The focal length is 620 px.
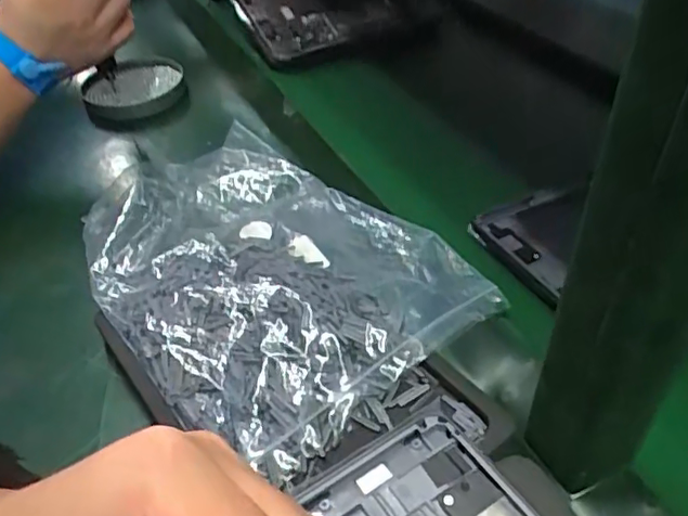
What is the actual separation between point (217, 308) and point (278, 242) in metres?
0.081

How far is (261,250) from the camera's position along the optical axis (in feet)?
1.484

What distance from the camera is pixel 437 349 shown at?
1.249 feet

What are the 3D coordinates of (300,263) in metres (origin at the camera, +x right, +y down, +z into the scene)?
(-0.031, 0.004, 0.441)

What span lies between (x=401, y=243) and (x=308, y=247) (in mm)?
69

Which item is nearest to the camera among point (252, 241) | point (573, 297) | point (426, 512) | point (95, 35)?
point (426, 512)

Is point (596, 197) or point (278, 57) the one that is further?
point (278, 57)

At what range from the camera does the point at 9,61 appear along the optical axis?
519mm

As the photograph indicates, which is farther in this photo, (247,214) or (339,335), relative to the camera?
(247,214)

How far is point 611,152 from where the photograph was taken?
0.740 feet

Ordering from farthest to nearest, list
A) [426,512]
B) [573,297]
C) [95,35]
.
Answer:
[95,35], [573,297], [426,512]

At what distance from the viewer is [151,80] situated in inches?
26.75

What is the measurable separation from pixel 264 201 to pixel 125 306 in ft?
0.521

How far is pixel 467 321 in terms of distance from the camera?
0.403 m

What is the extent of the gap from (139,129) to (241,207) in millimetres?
191

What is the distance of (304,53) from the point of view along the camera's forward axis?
71.0 cm

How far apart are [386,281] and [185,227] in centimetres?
16.6

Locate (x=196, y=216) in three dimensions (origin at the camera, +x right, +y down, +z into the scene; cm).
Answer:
(-11.9, -3.4, 49.9)

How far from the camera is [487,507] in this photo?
0.641 ft

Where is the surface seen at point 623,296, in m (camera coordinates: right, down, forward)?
(0.112, 0.015, 0.248)

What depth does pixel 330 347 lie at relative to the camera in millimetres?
378

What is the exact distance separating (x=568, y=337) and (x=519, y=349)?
134 mm

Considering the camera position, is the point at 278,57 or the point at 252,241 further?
the point at 278,57
